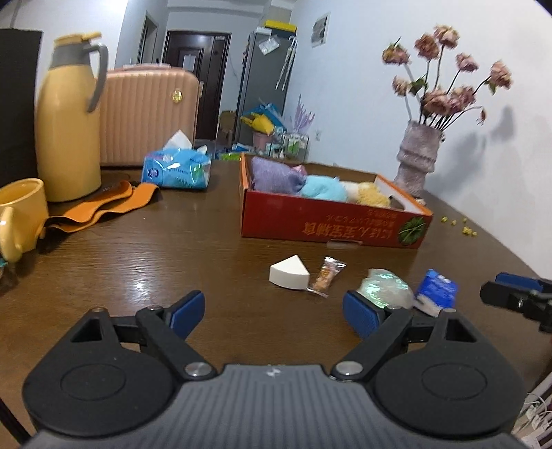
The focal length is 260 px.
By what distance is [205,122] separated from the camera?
4.393 metres

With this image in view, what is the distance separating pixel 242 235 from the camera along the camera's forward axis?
0.362 meters

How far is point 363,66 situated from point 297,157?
106.1 centimetres

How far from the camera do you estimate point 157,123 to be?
50.3 cm

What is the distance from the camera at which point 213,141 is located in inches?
179.55

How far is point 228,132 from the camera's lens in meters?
3.903

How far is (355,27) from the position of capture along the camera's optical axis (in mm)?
1325

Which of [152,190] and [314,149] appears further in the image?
[314,149]

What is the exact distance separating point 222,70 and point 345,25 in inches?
126.29

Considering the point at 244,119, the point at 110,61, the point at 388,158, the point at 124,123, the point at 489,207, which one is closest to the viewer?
the point at 124,123

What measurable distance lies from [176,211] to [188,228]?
0.057 metres

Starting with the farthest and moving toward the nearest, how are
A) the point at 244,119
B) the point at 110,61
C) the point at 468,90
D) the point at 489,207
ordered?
the point at 244,119 > the point at 110,61 > the point at 489,207 > the point at 468,90

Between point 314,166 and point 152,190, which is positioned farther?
point 314,166

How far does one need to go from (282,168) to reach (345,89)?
149.4cm

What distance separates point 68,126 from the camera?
0.305 metres

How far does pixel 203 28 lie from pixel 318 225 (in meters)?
4.898

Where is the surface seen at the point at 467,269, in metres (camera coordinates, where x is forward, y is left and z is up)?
(0.389, -0.367, -0.075)

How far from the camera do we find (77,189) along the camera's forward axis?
0.366 m

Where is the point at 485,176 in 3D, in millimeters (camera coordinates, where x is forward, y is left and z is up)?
(638, -707, 181)

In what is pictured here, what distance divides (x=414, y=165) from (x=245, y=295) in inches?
27.57

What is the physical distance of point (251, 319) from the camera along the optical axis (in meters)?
0.236

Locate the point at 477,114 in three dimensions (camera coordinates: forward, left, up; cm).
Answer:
(62.8, -71.4, 40.9)

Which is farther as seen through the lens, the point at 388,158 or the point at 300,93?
the point at 300,93
